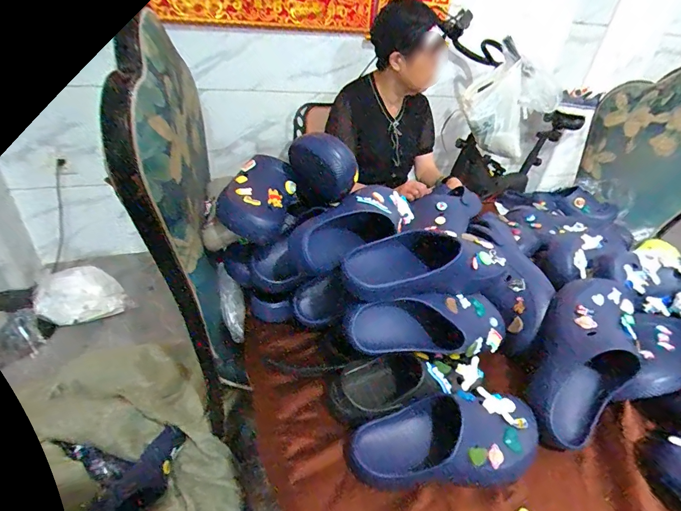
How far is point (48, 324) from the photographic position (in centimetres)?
136.9

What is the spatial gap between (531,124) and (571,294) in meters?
1.769

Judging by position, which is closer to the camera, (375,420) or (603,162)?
(375,420)

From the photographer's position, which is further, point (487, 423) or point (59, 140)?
point (59, 140)

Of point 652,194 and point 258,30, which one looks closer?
point 652,194

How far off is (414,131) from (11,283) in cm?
177.0

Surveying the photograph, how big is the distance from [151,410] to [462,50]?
193.1 cm

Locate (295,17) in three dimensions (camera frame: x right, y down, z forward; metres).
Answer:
(-0.182, -0.965, 1.477)

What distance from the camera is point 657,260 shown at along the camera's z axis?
667 mm

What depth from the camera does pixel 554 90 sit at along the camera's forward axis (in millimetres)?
1531

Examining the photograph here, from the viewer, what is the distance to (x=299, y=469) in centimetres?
50.4

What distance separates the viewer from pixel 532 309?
65.5cm

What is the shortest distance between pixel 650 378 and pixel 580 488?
0.649ft

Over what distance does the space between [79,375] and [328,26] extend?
5.281 feet

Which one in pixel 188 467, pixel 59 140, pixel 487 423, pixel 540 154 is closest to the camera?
pixel 487 423

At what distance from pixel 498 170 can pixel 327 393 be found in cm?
201.2

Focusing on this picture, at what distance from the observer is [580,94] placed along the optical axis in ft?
6.276

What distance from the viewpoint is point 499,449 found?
489 millimetres

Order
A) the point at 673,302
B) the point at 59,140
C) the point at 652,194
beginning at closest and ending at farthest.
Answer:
1. the point at 673,302
2. the point at 652,194
3. the point at 59,140

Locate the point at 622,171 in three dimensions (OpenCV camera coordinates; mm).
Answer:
(930, -275, 1201)

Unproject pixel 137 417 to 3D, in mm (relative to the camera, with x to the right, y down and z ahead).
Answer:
(-530, 422, 951)

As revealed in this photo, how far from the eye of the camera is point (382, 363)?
585 millimetres

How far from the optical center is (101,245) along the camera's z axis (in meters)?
1.861
